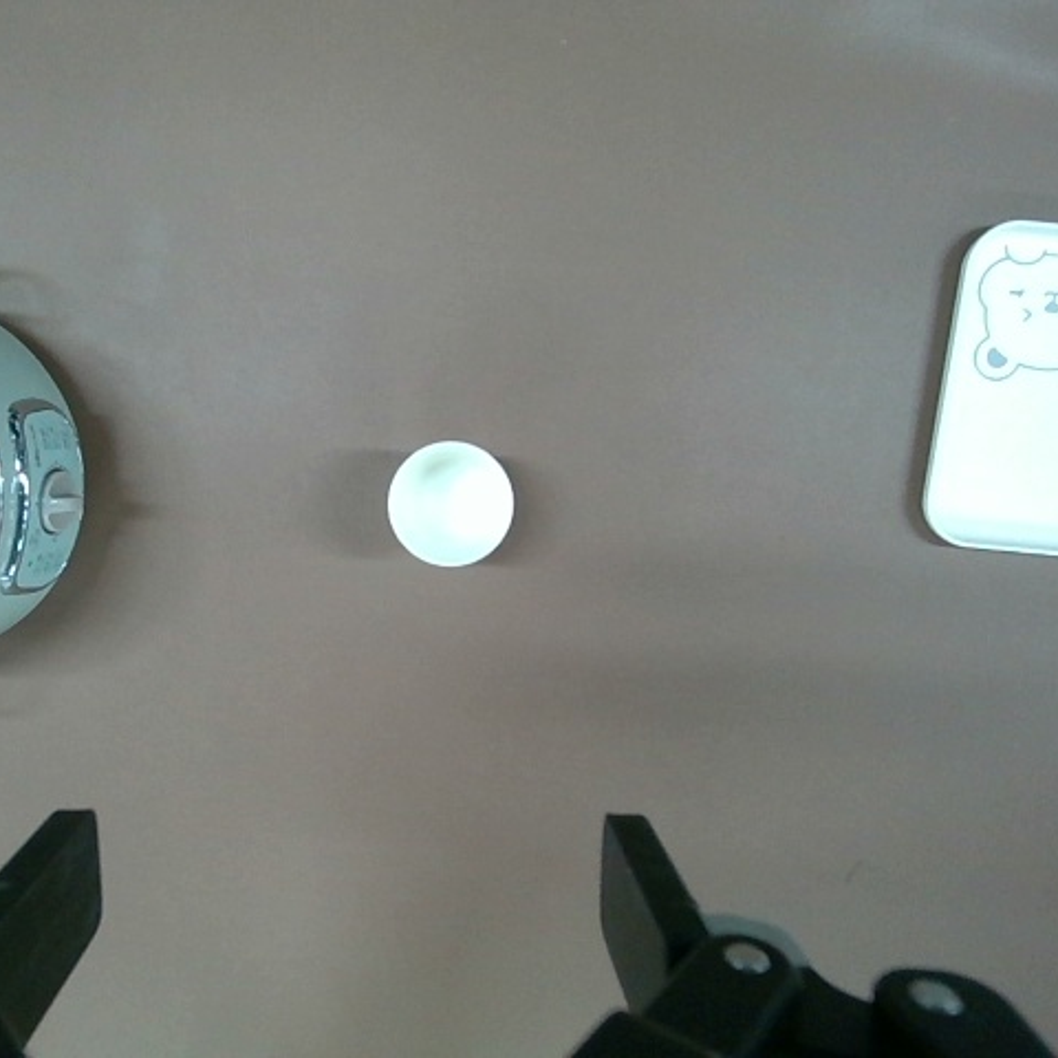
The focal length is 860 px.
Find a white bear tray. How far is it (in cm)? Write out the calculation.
Pixel: (1017, 450)
Opposite edges: (1012, 221), (1012, 549)
Size in the image = 549 - 221 = 328 px
Physical size ~ 22.3 cm
Depth = focal length * physical size / size in the image = 860 * 22.3 / 328 = 58.5 cm
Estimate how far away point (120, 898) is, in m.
0.653
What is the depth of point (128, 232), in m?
0.597
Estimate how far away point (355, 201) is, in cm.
59.0
